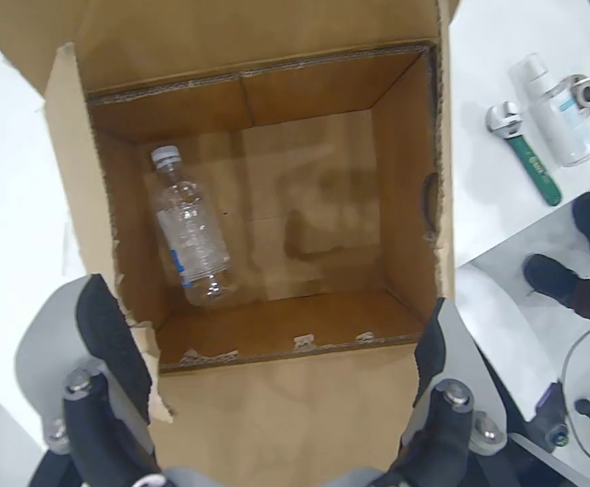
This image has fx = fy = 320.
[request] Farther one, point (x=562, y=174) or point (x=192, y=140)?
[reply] point (x=562, y=174)
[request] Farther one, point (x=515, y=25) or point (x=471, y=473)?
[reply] point (x=515, y=25)
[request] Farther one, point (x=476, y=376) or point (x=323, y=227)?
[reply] point (x=323, y=227)
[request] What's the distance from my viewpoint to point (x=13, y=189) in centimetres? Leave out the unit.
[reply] 40.3
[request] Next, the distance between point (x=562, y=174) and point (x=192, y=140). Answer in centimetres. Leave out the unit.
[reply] 47.5
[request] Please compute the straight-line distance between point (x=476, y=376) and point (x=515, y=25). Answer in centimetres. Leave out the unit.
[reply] 49.0
